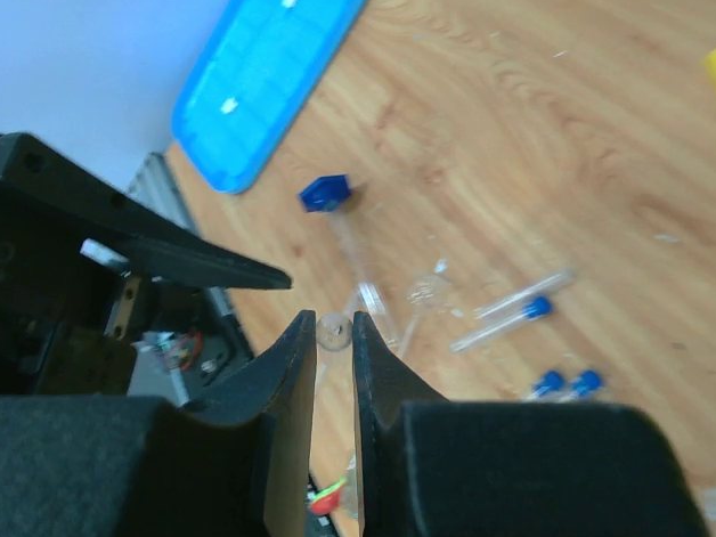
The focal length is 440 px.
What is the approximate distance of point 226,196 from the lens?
58.3 cm

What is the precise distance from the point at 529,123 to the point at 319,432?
13.13 inches

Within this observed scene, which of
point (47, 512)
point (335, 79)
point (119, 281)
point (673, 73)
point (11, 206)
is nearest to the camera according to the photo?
point (47, 512)

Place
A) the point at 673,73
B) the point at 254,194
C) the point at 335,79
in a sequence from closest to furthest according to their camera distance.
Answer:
1. the point at 673,73
2. the point at 335,79
3. the point at 254,194

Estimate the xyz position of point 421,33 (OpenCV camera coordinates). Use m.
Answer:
(0.062, -0.231, 0.431)

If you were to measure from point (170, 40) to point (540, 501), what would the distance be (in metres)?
0.744

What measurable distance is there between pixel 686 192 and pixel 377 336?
0.270 m

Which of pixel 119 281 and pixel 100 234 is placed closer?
pixel 100 234

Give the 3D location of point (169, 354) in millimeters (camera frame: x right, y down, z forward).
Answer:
(-252, 114, 589)

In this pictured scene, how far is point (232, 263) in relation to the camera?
0.658 feet

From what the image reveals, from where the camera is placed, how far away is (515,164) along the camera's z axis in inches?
13.92

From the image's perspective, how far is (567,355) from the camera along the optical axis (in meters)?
0.309

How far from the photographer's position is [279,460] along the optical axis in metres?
0.070

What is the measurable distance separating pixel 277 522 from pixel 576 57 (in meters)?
0.380

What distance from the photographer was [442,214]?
386 mm

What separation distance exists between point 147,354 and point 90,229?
1.667ft

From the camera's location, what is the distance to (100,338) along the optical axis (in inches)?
7.84

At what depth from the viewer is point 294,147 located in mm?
517

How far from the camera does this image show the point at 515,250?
0.343m

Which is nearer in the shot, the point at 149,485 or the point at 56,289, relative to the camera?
the point at 149,485

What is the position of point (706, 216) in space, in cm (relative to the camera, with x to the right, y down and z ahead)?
(21.7, -3.3, 27.4)

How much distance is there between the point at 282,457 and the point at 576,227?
0.306m

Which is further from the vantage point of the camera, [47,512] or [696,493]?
[696,493]
